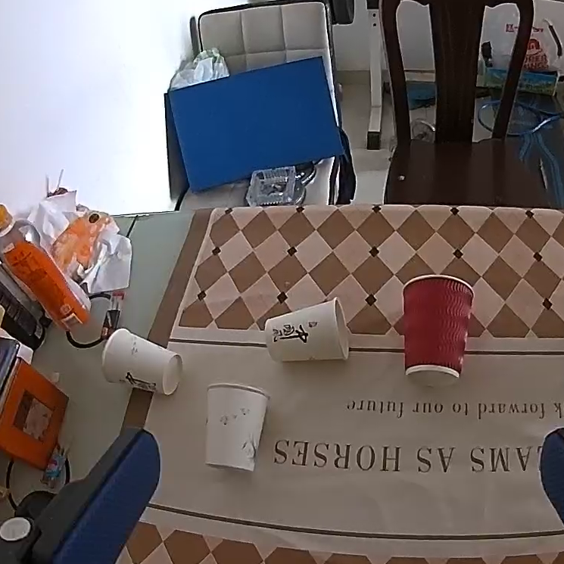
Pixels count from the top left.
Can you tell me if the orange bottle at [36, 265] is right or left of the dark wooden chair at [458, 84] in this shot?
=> Left
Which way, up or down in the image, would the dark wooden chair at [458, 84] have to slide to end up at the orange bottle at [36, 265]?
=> Down
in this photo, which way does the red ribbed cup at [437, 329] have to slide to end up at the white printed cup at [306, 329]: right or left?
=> Left
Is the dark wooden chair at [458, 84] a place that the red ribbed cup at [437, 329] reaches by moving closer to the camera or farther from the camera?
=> Farther
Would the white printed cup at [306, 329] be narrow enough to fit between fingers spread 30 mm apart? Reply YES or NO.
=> NO
